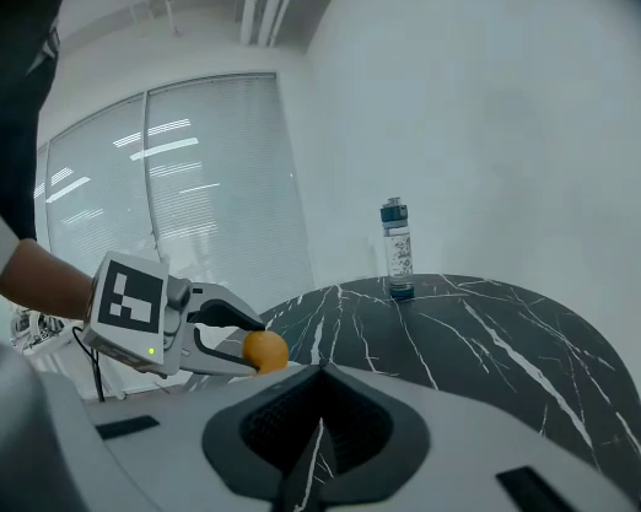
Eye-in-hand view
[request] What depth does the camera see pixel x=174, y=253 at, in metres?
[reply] 1.142
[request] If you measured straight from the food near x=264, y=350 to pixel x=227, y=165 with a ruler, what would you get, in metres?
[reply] 1.429
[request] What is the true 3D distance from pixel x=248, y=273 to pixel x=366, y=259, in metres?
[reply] 0.856
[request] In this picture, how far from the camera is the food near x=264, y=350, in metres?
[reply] 0.218
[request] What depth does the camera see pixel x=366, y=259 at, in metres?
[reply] 1.133
